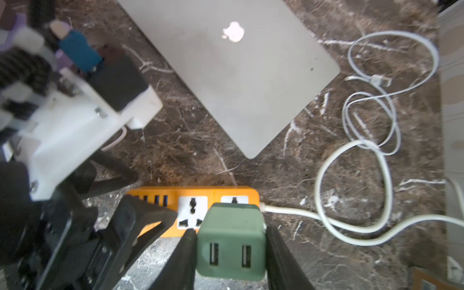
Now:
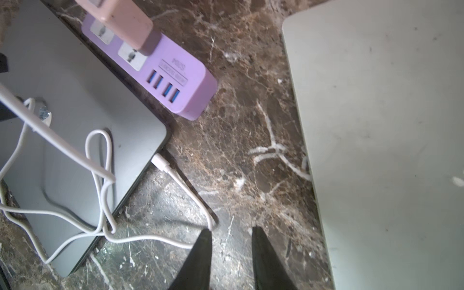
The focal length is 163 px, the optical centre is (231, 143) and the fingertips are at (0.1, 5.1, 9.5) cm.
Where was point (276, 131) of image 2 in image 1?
[142, 55]
